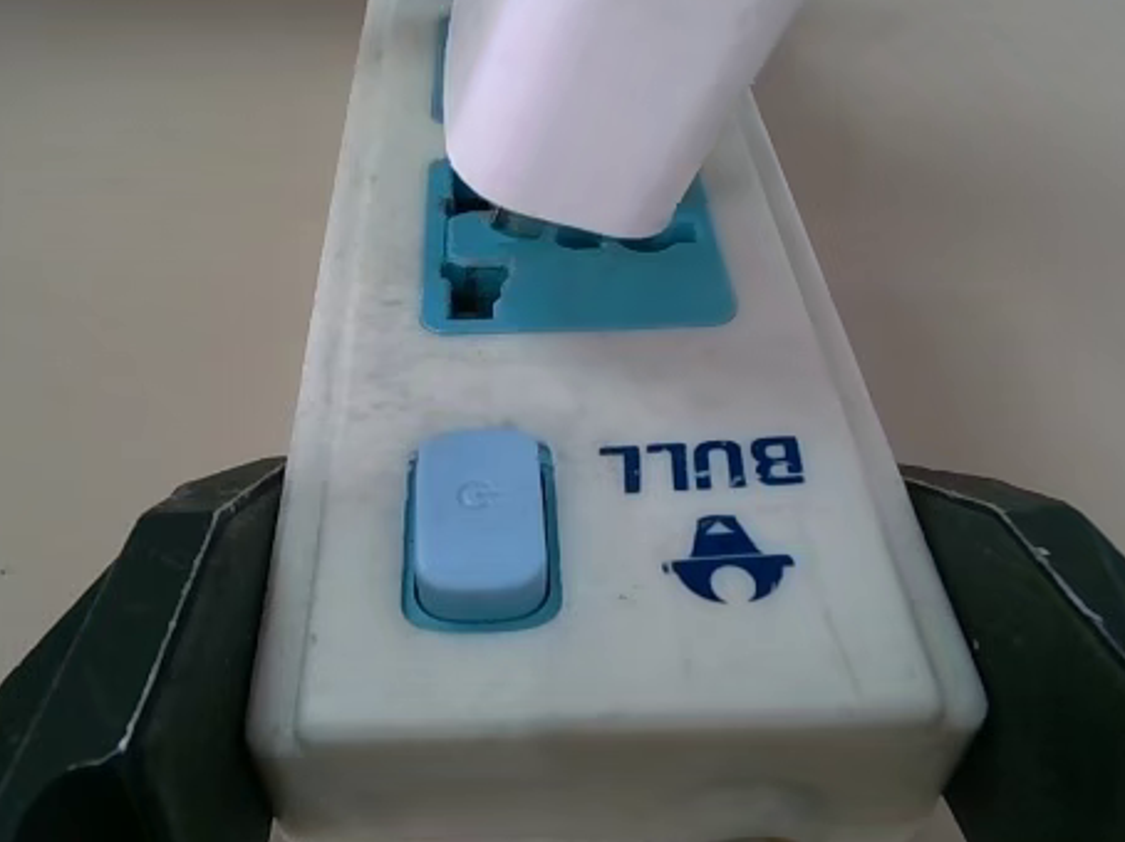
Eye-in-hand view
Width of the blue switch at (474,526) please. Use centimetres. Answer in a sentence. To fit around the blue switch at (474,526), the fingers should spread 1.2 cm.
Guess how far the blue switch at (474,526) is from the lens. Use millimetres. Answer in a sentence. The depth of the blue switch at (474,526) is 78 mm.
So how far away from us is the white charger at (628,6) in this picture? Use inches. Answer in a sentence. In camera coordinates, the white charger at (628,6) has a depth of 3.0 in.
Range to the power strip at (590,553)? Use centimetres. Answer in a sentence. The depth of the power strip at (590,553) is 8.0 cm.
